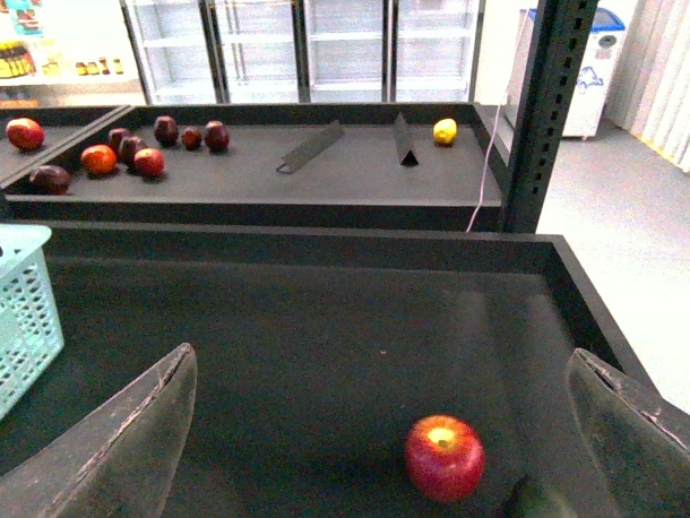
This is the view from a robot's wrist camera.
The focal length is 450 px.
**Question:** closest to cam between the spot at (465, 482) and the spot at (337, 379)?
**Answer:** The spot at (465, 482).

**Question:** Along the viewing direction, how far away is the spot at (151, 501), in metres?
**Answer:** Approximately 0.082 m.

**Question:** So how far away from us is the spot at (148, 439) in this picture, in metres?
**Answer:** Approximately 0.078 m.

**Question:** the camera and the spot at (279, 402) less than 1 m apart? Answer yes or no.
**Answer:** Yes.

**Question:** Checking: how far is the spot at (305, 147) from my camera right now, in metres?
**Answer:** Approximately 1.299 m.

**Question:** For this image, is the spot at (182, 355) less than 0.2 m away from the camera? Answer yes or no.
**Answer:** Yes.

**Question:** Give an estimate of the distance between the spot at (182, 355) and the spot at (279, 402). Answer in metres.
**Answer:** Approximately 0.524 m.

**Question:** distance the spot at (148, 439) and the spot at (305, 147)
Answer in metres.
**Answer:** Approximately 1.273 m.

